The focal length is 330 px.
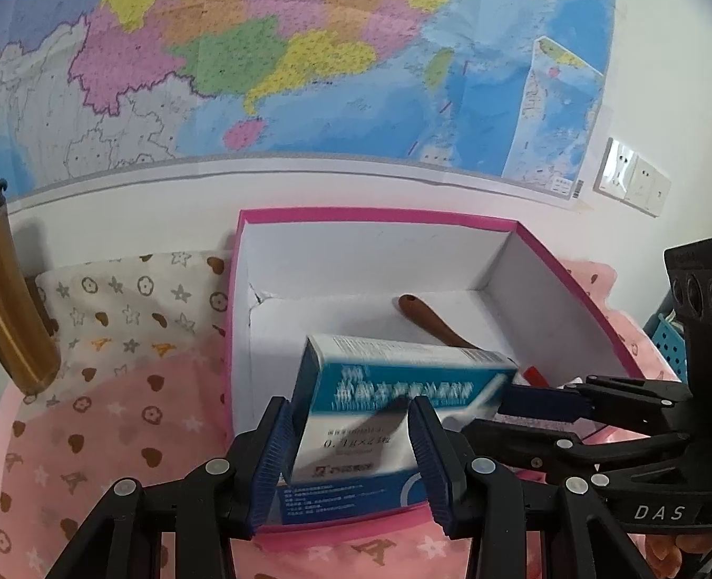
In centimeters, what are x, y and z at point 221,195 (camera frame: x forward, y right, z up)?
(28.7, -12.9, 9.3)

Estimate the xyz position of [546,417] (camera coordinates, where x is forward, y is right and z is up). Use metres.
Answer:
(0.150, 0.109, -0.069)

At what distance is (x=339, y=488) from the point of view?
11.8cm

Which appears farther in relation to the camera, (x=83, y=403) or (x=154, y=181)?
(x=154, y=181)

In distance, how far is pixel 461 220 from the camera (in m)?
0.32

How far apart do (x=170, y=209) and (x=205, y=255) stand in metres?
0.06

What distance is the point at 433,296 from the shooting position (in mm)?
369

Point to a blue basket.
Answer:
(671,340)

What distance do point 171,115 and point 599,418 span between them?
38.8cm

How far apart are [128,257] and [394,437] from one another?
332 mm

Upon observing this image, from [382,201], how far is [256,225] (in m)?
0.13

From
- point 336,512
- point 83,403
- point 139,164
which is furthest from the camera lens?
point 139,164

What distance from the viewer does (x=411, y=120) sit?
27.8 cm

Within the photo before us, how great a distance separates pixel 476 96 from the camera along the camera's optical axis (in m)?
0.27

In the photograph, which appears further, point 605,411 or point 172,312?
point 172,312

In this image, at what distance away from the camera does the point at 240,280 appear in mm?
234

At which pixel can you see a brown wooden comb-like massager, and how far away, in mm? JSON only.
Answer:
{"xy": [433, 320], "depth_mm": 324}

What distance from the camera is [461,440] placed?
88 millimetres

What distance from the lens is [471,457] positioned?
0.259 ft

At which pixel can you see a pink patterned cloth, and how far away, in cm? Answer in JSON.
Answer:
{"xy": [111, 451], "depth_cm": 17.8}
